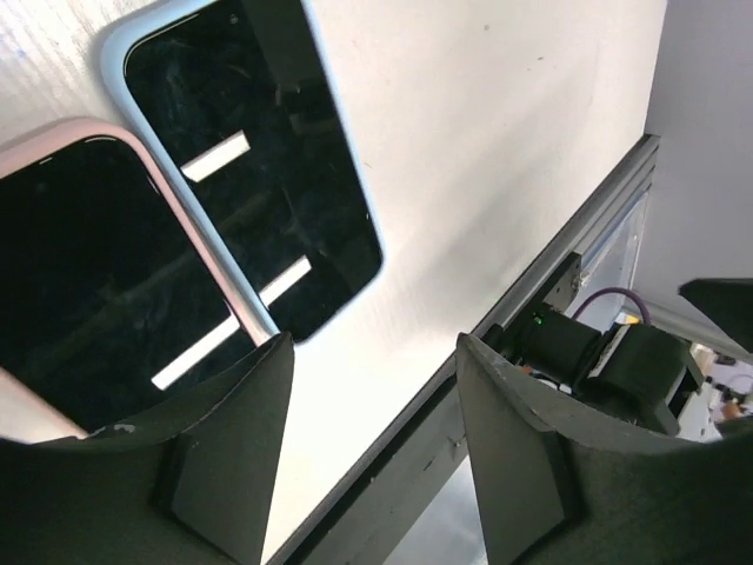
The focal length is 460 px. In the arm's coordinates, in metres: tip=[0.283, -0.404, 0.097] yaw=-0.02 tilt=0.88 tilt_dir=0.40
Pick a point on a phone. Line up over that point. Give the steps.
Phone: pixel (220, 82)
Going straight down, the gripper lands at: (246, 268)
Gap right in the image ~ 0.002 m
Gap up in the image ~ 0.071 m
Image right, in the arm's axes = (cos(yaw), sin(yaw)) = (cos(-0.02), sin(-0.02)) = (1.000, -0.020)
Image up, in the arm's axes = (-sin(yaw), cos(yaw)) = (0.020, 1.000)
Move = gap right * image right + gap up * image up = 0.002 * (1.000, -0.020) + 0.071 * (0.020, 1.000) = (0.003, 0.071) m
New position = tip + move = (0.283, -0.404) + (0.003, 0.071) = (0.286, -0.333) m
Distance to move = sqrt(0.003**2 + 0.071**2) = 0.071 m
Already lined up (within 0.02 m)? 0.071 >= 0.02, so no
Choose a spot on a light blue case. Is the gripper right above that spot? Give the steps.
Light blue case: pixel (147, 22)
Going straight down, the gripper lands at: (246, 268)
Gap right in the image ~ -0.016 m
Gap up in the image ~ 0.090 m
Image right, in the arm's axes = (cos(yaw), sin(yaw)) = (cos(-0.02), sin(-0.02)) = (1.000, -0.020)
Image up, in the arm's axes = (-sin(yaw), cos(yaw)) = (0.020, 1.000)
Move = gap right * image right + gap up * image up = -0.016 * (1.000, -0.020) + 0.090 * (0.020, 1.000) = (-0.014, 0.090) m
New position = tip + move = (0.283, -0.404) + (-0.014, 0.090) = (0.269, -0.314) m
Distance to move = sqrt((-0.014)**2 + 0.090**2) = 0.091 m
Lined up (within 0.02 m)? 0.091 >= 0.02, so no
